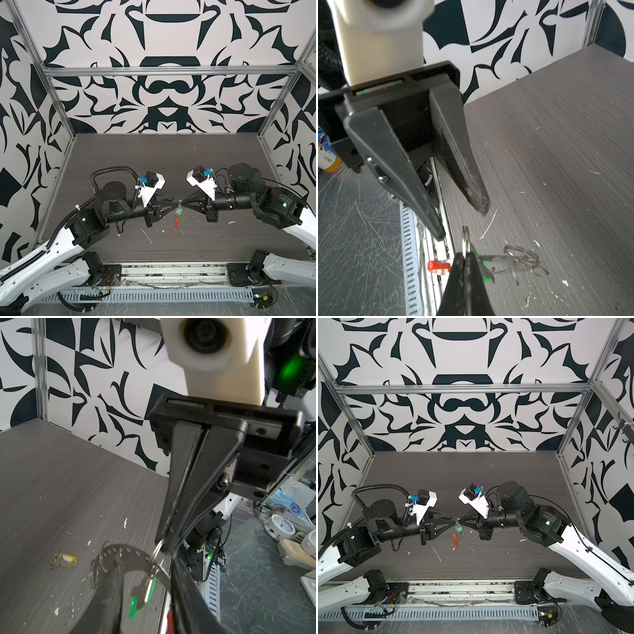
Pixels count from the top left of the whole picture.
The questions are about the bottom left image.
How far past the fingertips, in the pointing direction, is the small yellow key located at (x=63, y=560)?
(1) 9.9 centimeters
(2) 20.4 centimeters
(2) 20.4 centimeters
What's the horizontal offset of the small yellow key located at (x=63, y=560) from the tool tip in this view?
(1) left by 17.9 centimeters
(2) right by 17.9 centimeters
(1) left by 17.9 centimeters
